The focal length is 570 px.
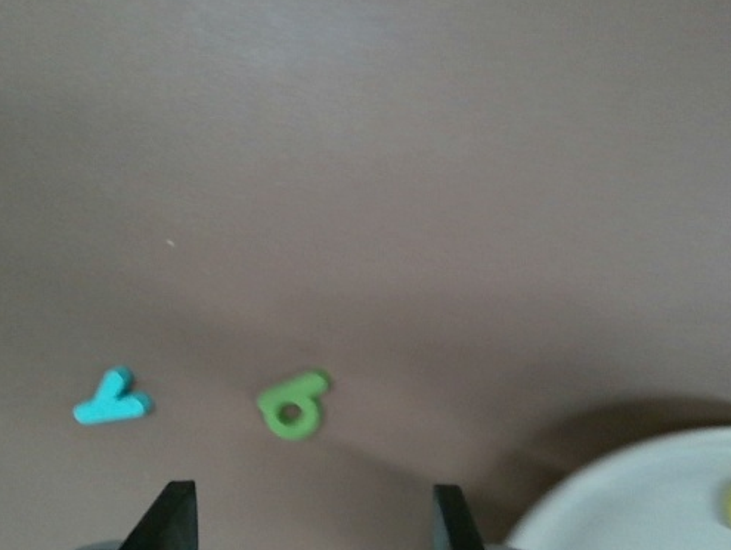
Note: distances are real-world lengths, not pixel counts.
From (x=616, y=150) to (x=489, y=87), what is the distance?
0.06m

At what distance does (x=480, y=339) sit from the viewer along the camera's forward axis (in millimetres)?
241

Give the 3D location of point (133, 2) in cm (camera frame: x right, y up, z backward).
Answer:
(-9.7, 11.3, -24.0)

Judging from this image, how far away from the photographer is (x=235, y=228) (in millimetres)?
247

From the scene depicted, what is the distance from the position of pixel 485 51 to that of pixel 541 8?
0.083ft

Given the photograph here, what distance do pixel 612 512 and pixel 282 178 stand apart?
19.7cm

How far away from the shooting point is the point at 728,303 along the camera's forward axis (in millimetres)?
228

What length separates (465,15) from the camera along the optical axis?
0.23 metres

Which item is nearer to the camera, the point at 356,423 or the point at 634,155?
the point at 634,155

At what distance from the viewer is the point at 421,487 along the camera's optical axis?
25.3cm

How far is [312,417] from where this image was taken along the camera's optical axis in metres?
0.25

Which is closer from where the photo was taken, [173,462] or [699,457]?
[699,457]

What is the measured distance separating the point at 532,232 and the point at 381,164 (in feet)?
0.22

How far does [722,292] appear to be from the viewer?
0.23 meters

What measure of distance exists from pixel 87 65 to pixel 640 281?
0.25 meters

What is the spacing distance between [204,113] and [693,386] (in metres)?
0.23

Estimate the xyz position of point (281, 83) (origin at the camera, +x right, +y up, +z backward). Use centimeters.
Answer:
(-3.5, 7.8, -23.7)

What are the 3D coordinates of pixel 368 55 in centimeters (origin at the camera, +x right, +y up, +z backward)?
(0.1, 8.7, -23.2)

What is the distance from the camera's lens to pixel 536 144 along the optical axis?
0.752 ft

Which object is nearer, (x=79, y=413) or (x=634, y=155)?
(x=634, y=155)

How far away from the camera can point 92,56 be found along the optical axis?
245 millimetres
